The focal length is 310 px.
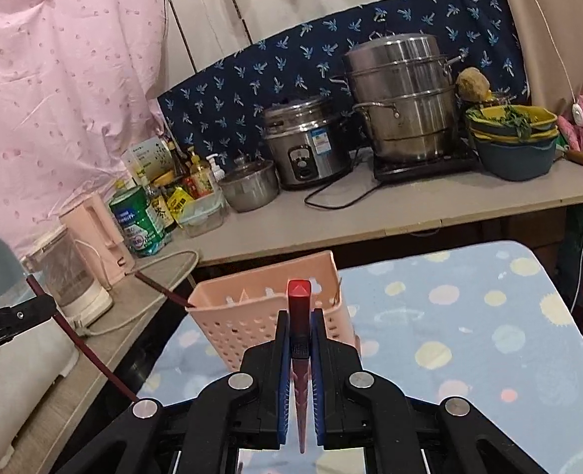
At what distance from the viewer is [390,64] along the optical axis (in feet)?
2.012

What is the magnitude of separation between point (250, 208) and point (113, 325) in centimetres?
54.2

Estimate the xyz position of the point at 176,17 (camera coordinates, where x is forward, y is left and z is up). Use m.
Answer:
(1.064, 0.526, 0.993)

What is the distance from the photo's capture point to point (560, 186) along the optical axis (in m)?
0.484

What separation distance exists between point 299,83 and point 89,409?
115.0 centimetres

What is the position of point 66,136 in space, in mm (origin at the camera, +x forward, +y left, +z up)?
(764, 729, 326)

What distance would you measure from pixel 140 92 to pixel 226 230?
2.404 ft

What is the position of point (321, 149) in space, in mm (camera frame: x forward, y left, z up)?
(875, -87, 255)

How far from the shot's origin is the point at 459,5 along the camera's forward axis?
714 mm

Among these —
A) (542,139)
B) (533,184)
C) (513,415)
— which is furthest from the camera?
(533,184)

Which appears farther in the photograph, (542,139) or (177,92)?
(177,92)

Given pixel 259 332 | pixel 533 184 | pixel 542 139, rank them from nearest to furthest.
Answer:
pixel 259 332 → pixel 542 139 → pixel 533 184

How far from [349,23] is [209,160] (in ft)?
2.495

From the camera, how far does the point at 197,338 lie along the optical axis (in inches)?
21.33

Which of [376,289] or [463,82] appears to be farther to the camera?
[463,82]

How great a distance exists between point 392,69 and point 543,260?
65.1cm

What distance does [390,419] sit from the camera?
0.057 meters

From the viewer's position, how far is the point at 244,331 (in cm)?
35.5

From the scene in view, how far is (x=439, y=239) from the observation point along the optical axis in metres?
0.626

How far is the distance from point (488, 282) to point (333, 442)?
1.481ft

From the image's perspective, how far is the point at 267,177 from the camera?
936 mm

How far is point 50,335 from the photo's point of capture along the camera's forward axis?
1.357ft
